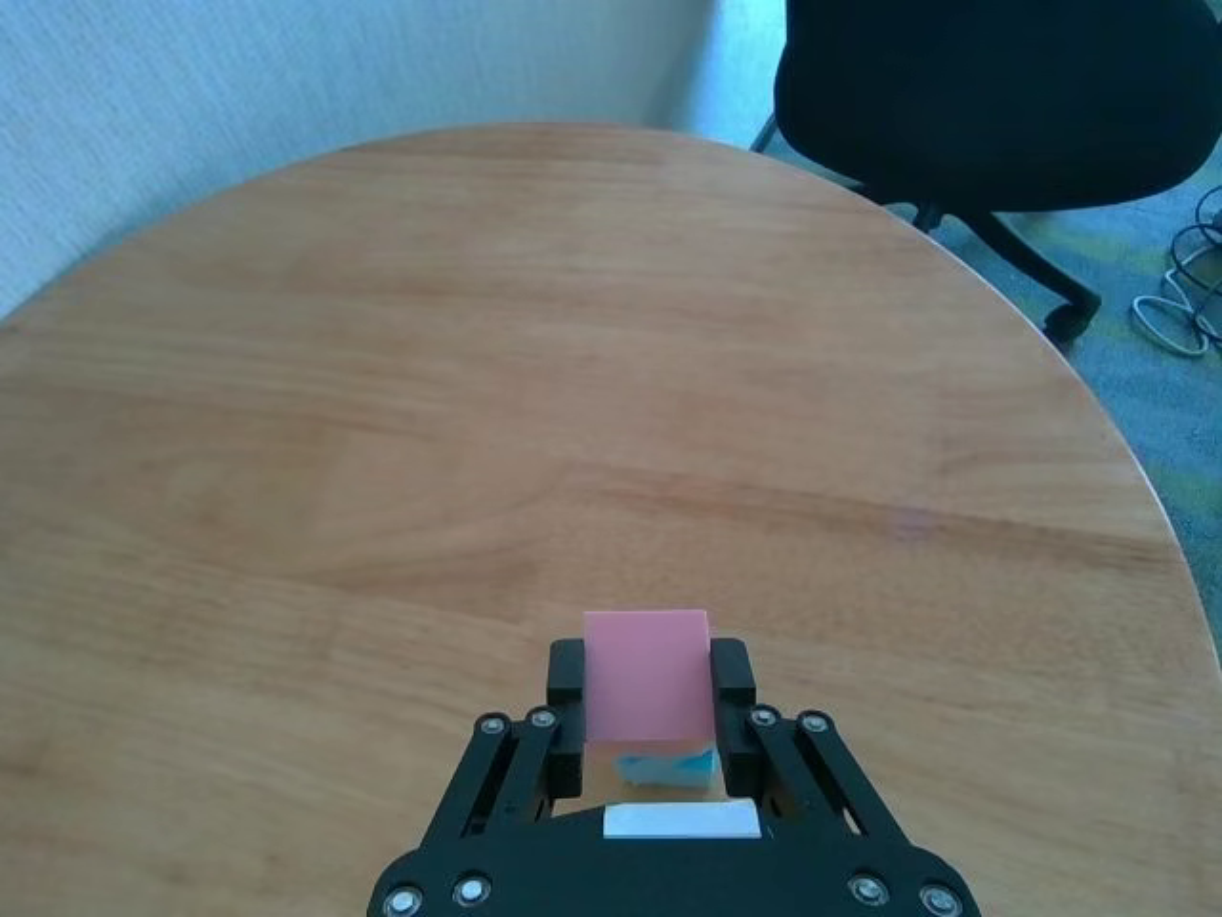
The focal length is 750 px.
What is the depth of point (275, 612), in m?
0.300
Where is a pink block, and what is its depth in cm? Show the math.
Location: (646, 658)
Edge pixels: (647, 612), (649, 740)
Size in pixels = √((649 − 647)² + (740 − 612)²) = 128 px
Physical size ≈ 3.1 cm
Depth = focal length × physical size ÷ size in pixels = 750 × 3.1 ÷ 128 = 18.2 cm
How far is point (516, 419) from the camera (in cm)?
33.7
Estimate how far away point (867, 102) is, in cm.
94.4
